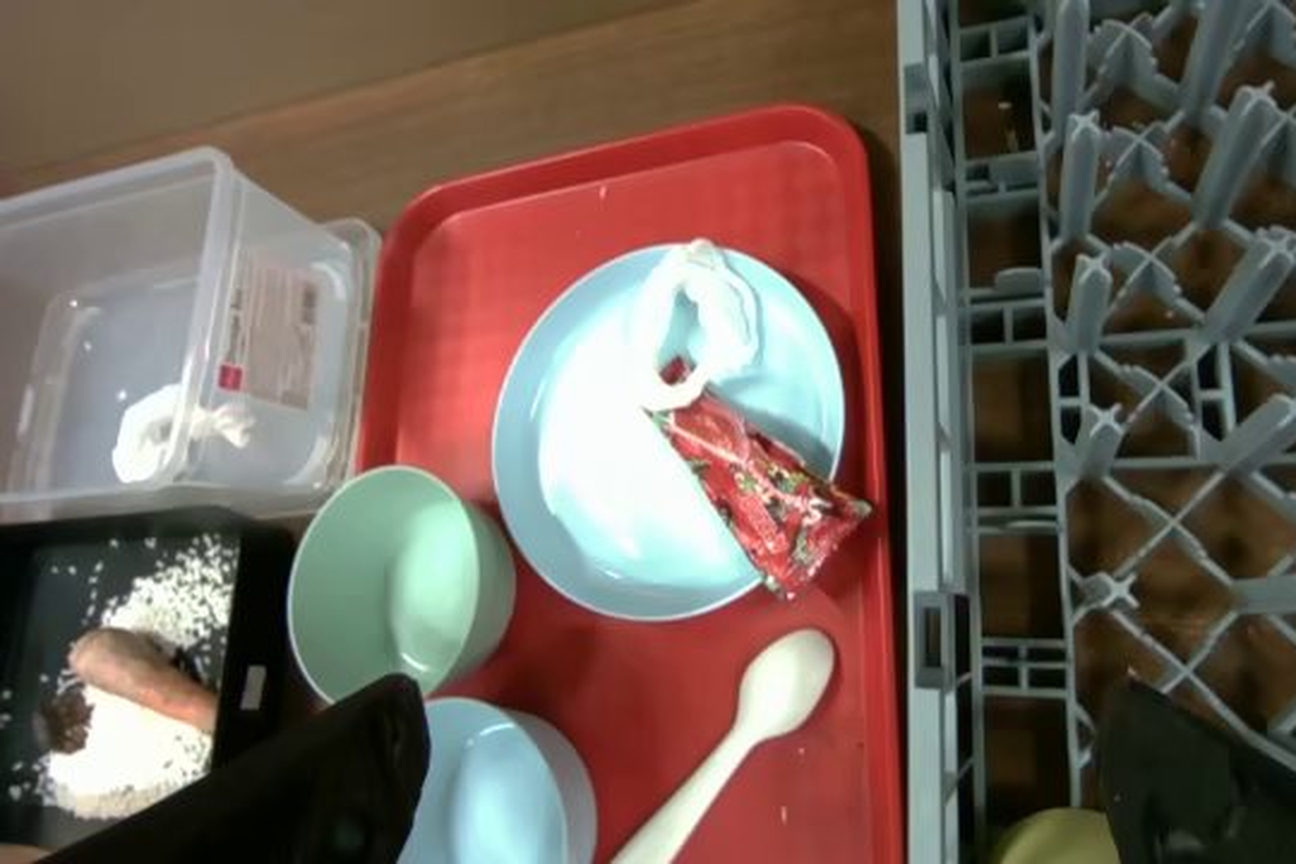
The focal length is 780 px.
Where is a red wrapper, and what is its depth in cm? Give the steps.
Location: (786, 512)
Opposite edges: (663, 414), (829, 556)
Span in the image = sqrt((829 - 663)^2 + (556 - 414)^2) = 218 px
Real span: about 10.2 cm
Depth = focal length * real span / span in the image = 780 * 10.2 / 218 = 36.5 cm
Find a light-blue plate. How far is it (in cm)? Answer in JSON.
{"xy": [620, 536], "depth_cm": 38.7}
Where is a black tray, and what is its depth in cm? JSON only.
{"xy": [44, 591], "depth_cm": 52.7}
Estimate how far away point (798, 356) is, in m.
0.370
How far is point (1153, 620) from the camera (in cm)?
30.1
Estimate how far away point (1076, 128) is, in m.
0.266
